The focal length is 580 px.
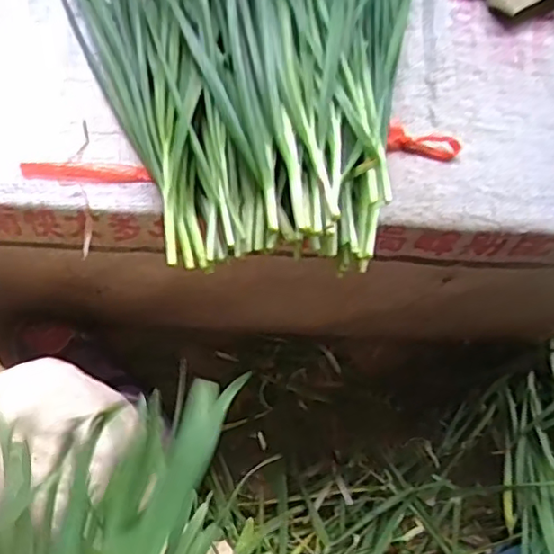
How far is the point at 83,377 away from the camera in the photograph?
1.488 feet

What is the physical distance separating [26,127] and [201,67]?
0.14 meters

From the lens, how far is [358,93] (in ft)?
1.48

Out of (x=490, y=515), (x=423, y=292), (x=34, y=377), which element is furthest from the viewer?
(x=490, y=515)

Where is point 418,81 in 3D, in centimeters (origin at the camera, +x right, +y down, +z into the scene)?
(9.8, -14.0, 53.6)

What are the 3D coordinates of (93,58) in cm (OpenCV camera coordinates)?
(-14.9, -16.5, 48.6)

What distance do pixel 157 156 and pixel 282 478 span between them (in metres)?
0.36

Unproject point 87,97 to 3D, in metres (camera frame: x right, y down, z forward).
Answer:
(-0.152, -0.134, 0.474)

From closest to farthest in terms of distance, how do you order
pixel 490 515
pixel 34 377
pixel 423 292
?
pixel 34 377 → pixel 423 292 → pixel 490 515

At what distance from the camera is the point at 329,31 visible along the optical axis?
1.530ft

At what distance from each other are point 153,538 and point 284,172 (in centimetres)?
25.2

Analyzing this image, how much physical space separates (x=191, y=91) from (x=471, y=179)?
22.1 cm

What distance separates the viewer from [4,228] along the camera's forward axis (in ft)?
1.46

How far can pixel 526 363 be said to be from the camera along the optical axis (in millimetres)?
712

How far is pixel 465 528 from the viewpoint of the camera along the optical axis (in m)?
0.64

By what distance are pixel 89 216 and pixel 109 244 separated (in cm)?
4.0

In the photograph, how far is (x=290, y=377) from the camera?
0.66 m

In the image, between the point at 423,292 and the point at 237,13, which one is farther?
the point at 423,292

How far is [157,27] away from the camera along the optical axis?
475mm

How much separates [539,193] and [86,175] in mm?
341

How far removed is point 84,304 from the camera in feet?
1.91

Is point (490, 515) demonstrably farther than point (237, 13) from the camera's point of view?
Yes
